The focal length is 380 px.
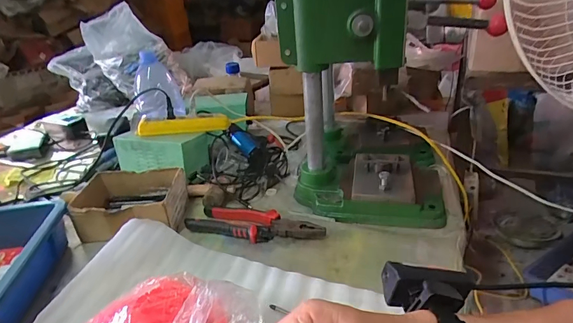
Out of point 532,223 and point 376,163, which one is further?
point 532,223

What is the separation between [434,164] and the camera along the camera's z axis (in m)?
0.776

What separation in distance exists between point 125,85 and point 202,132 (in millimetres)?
527

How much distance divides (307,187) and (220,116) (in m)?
0.267

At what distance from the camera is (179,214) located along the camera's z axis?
2.131ft

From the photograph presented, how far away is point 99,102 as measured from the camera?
1.241 metres

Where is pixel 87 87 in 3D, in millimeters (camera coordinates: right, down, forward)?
(-627, -233, 1218)

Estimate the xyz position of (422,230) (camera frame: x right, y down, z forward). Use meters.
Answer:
(0.214, 0.109, 0.600)

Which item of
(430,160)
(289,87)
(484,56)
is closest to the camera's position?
(430,160)

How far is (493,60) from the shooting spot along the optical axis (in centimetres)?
95.4

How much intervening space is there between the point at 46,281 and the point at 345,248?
1.435 feet

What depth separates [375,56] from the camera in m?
0.540

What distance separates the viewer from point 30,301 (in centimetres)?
50.7

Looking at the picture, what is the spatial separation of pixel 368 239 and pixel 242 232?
19.3 cm

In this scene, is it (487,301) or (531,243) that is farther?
(531,243)

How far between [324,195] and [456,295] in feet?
1.240

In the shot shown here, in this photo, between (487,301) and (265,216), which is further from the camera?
(487,301)

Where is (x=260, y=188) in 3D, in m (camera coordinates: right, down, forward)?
(-0.051, 0.054, 0.761)

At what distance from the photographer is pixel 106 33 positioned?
43.88 inches

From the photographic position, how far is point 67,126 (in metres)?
1.107

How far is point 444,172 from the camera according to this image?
75.7 centimetres

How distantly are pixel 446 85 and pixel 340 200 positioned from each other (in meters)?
1.383

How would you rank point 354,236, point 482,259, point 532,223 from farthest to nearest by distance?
point 532,223 → point 482,259 → point 354,236
